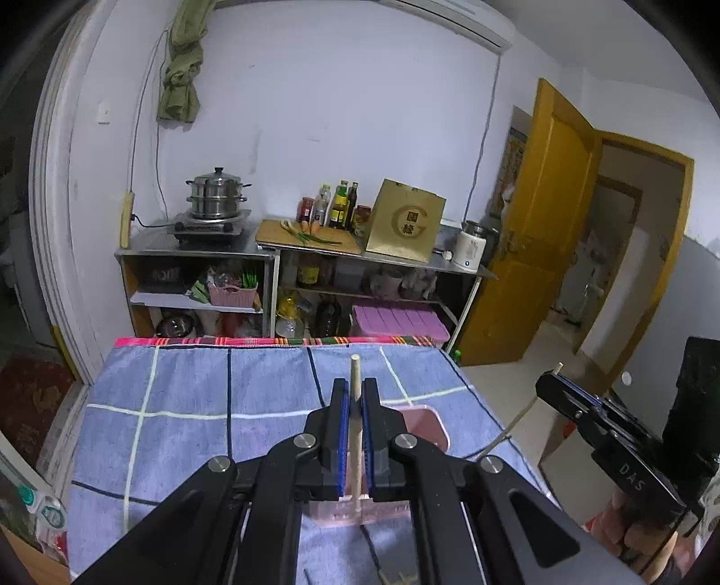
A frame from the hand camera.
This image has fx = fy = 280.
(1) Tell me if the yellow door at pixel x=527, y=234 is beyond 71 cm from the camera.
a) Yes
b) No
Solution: a
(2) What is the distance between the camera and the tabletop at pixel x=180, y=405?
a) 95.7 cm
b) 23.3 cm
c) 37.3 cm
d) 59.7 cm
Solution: c
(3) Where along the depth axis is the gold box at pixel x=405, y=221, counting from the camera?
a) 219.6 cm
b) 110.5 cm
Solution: b
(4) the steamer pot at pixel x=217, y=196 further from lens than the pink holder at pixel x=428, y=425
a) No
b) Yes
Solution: b
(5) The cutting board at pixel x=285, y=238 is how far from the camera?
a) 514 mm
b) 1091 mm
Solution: b
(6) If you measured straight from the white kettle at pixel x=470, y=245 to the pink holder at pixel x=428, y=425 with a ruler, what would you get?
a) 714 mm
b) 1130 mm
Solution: b
